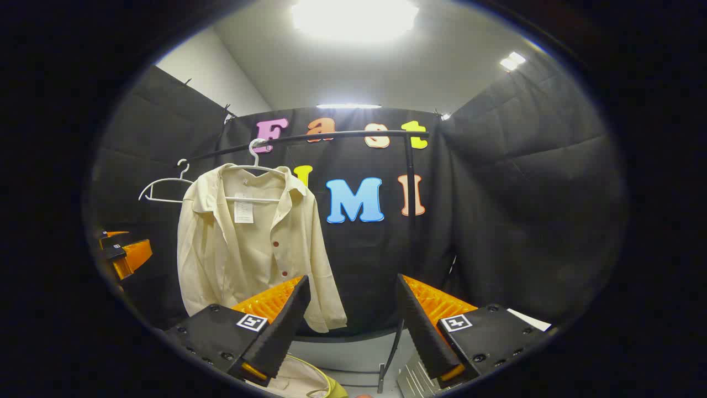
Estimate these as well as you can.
When the shirt located at x=248, y=243 and pixel x=381, y=94 are compared by camera distance, the farther is pixel x=381, y=94.
When pixel x=459, y=293 and pixel x=386, y=104 are compared by camera distance, the farther is pixel x=386, y=104.
When pixel x=460, y=135 and pixel x=261, y=120 are compared by camera distance, the farther is pixel x=261, y=120.
From the shirt located at x=248, y=243 to pixel x=319, y=195 it is 26 in.
Going straight from pixel x=460, y=135 to pixel x=386, y=104 covers 89 in.
The direct distance between pixel x=459, y=293 and pixel x=381, y=94 works out to 124 in.
Pixel x=319, y=195 sits 41 in from the camera.
